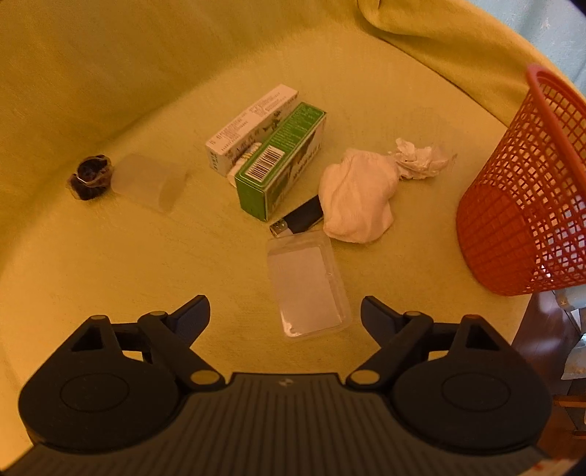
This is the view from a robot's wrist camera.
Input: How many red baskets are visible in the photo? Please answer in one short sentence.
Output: There is one red basket.
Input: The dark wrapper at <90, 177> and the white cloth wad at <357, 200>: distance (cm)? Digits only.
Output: 27.6
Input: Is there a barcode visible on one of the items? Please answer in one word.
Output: Yes
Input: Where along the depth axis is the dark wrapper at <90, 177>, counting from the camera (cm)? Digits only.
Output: 22.9
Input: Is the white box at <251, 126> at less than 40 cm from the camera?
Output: Yes.
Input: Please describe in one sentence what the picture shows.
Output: Several small items, including boxes, crumpled tissue-like material and a brown scrunchie, lie on a yellow cloth beside a red mesh basket, with a black gripper in the foreground.
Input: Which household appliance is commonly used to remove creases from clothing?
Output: An iron
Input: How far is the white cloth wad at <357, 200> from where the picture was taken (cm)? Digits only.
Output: 22.2
